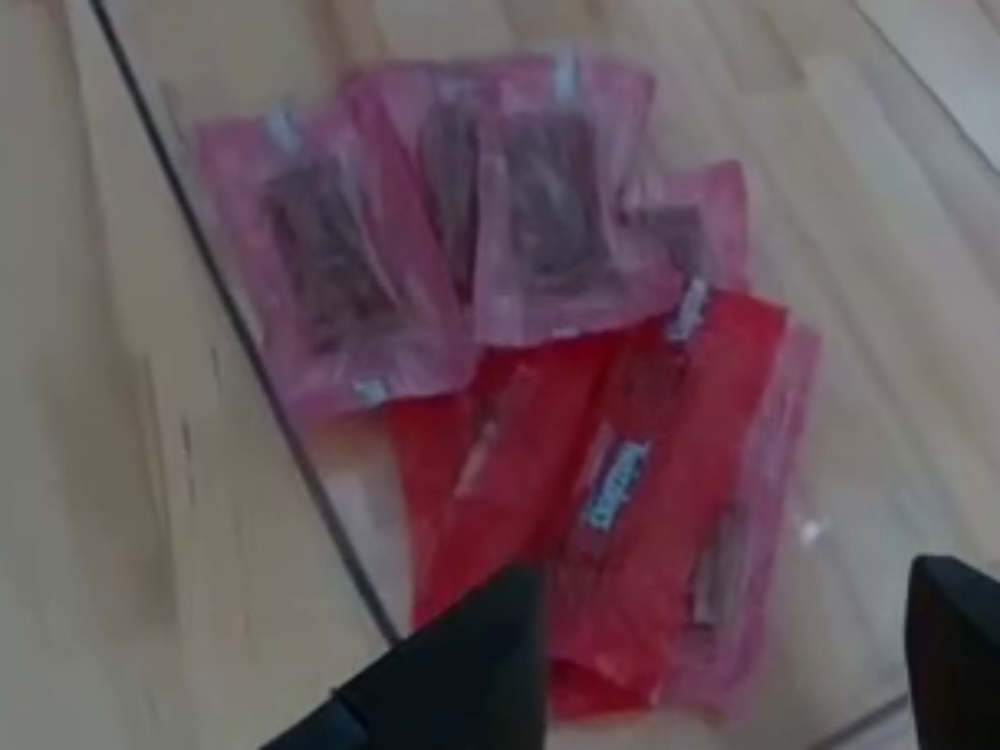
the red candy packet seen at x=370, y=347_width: 5 centimetres
